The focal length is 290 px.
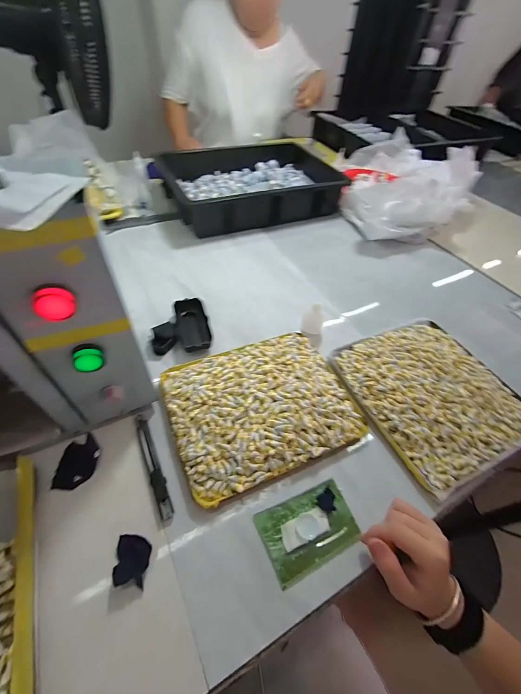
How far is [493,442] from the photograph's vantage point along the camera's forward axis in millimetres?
393

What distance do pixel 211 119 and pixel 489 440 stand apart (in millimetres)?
1213

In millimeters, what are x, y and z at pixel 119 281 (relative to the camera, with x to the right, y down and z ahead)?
(-263, -122, 542)

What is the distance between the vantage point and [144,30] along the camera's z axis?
1517mm

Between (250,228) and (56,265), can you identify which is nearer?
(56,265)

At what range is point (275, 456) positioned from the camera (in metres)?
0.358

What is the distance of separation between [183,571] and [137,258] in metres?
0.542

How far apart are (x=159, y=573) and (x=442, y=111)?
74.22 inches

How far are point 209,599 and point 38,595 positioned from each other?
0.151 m

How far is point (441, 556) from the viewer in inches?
10.74

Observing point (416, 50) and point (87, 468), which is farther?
point (416, 50)

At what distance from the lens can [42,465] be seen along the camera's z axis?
34.2cm

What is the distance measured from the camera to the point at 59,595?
26.4cm

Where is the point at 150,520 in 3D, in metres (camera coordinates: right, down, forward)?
(-0.121, 0.192, 0.322)

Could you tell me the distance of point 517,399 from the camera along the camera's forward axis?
44.2 cm

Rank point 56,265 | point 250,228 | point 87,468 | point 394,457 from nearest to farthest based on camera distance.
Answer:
point 56,265
point 87,468
point 394,457
point 250,228

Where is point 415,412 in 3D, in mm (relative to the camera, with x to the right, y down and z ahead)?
(214, 90, 402)

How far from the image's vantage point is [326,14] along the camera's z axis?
1333 mm

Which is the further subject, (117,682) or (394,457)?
(394,457)

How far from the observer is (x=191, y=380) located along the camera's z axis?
416mm

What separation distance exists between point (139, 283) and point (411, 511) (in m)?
0.551

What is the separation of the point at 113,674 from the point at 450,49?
193.0cm

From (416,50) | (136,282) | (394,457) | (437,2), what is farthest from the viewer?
(416,50)
